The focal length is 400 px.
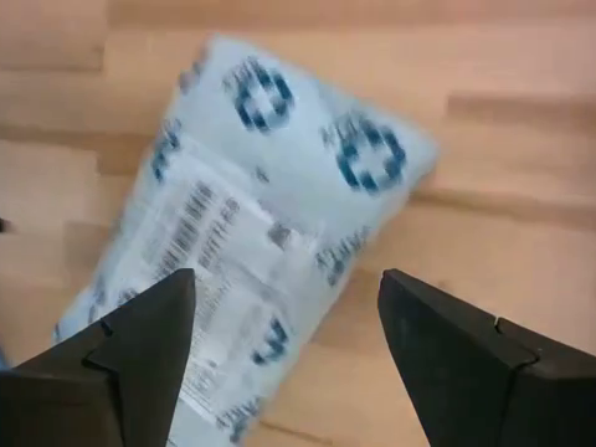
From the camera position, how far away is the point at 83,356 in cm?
5.8

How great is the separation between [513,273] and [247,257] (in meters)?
0.121

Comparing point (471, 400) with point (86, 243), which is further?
point (86, 243)

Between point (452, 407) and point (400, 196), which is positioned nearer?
point (452, 407)

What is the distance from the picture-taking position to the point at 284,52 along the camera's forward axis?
0.669 ft

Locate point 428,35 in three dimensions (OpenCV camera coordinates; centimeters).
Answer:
(6.0, -8.6, 19.1)

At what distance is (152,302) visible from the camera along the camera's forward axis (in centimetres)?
8.1

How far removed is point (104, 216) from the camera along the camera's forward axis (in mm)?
232

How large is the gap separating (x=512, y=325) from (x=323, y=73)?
6.18 inches

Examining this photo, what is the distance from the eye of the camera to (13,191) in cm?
24.3

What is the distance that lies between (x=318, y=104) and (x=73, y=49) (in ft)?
0.537

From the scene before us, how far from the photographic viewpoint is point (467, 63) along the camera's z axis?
0.621ft

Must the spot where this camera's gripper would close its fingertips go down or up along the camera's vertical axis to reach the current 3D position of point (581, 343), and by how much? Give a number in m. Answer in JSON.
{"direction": "down", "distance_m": 0.035}

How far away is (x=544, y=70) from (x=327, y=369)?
0.564ft

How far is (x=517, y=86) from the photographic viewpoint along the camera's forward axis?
186 mm

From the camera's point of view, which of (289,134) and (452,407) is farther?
(289,134)

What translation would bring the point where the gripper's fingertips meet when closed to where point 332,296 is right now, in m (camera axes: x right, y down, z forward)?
(0.015, 0.013, 0.066)

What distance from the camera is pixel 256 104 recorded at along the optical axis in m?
0.170

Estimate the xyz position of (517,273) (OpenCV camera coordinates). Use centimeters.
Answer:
(9.9, 2.3, 19.4)

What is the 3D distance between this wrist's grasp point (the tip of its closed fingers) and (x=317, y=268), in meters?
0.062

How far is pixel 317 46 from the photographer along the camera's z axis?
0.659ft

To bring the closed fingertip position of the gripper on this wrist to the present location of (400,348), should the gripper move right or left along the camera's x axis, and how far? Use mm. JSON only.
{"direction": "right", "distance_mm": 24}

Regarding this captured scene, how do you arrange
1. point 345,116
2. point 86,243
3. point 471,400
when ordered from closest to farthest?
point 471,400
point 345,116
point 86,243

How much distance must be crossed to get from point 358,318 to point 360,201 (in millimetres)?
73

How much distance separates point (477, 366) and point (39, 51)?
0.279 m

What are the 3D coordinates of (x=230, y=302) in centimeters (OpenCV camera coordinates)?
(-3.0, 3.5, 17.8)

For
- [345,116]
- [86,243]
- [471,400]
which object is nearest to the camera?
[471,400]
